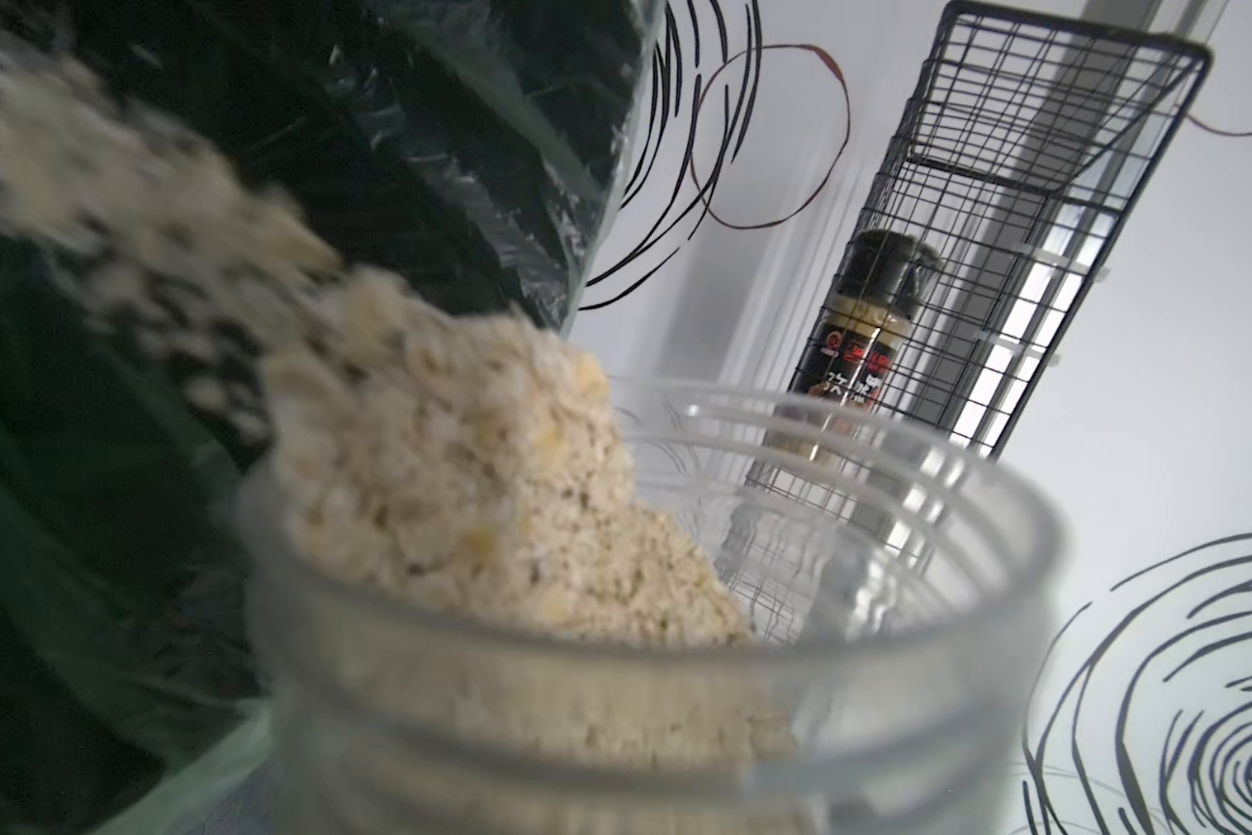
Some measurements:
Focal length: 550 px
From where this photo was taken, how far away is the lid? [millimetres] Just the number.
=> 241
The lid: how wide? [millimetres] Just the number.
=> 37
